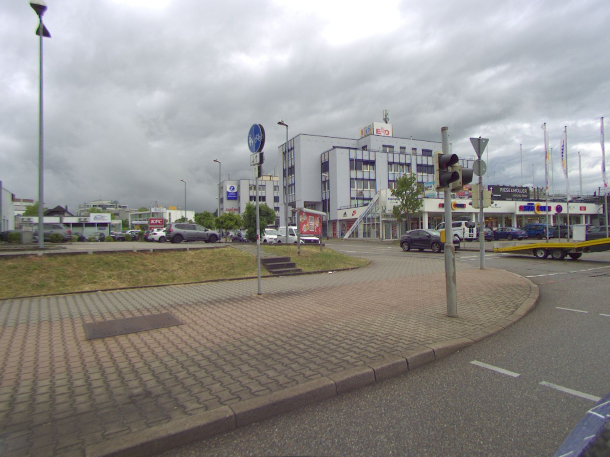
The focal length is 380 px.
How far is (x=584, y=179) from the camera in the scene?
5546 cm

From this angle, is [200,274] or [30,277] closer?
[30,277]

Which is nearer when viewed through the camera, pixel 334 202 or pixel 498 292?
pixel 498 292

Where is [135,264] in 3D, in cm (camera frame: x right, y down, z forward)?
(-439, 90, 973)

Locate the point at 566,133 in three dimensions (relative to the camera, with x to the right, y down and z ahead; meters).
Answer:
(22.47, -7.91, 32.97)

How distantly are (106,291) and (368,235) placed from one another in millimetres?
40283

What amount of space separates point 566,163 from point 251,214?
2733cm

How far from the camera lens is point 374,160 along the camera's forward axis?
204ft

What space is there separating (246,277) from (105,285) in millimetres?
3424

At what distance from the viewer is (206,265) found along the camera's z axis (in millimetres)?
10495

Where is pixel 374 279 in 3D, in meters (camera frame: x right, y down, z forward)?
(1.83, 1.30, 10.03)

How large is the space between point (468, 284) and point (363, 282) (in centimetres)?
255

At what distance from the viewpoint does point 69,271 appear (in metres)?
8.87

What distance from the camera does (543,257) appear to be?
18651mm

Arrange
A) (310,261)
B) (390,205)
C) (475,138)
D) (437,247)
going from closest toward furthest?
(310,261), (475,138), (437,247), (390,205)

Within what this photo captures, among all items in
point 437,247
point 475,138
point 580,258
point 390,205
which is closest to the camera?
point 475,138

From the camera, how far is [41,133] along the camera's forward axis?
12.2 metres

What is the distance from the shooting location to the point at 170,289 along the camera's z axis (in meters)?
8.39

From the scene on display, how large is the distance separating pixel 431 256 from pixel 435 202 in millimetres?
24482

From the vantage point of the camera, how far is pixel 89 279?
879 centimetres

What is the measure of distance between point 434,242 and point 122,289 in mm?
20376

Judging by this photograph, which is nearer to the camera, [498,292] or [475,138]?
[498,292]

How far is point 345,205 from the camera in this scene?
5934cm
